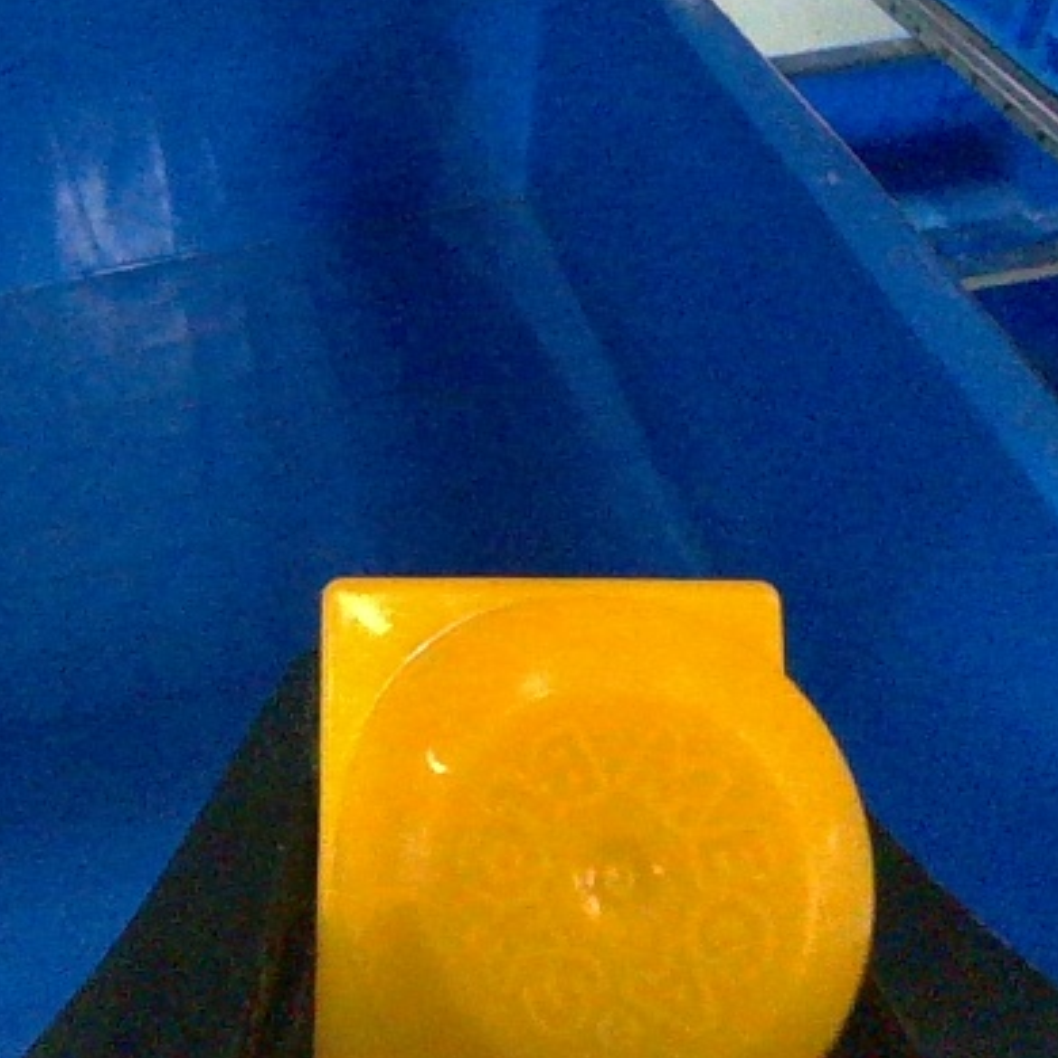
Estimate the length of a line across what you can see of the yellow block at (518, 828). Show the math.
True span ~ 3.2 cm
Endpoints: (321, 828), (864, 828)
Span in the image = 864 - 321 = 543 px
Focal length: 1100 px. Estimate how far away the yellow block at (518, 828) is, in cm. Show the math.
Distance = focal length * true span / span in the image = 1100 * 3.2 / 543 = 6.5 cm
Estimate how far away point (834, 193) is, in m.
0.296
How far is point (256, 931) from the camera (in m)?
0.063
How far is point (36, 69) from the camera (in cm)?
47.8
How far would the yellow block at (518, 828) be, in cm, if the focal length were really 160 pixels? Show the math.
Distance = focal length * true span / span in the image = 160 * 3.2 / 543 = 0.9 cm
